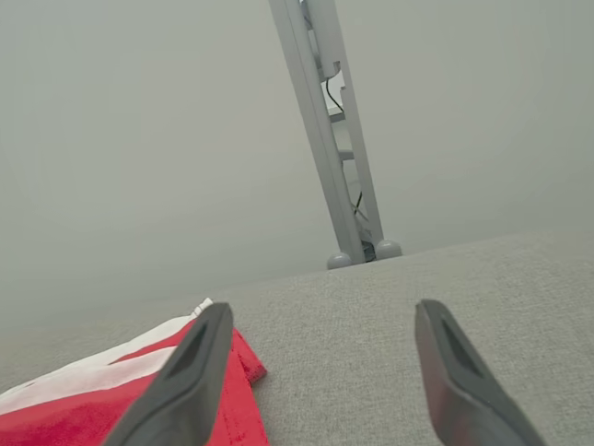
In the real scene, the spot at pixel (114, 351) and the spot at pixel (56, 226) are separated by 0.441 metres, point to point.
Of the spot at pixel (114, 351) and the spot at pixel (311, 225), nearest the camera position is the spot at pixel (114, 351).
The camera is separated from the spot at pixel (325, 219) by 0.672 metres.
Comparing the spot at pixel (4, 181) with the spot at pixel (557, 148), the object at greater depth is the spot at pixel (4, 181).
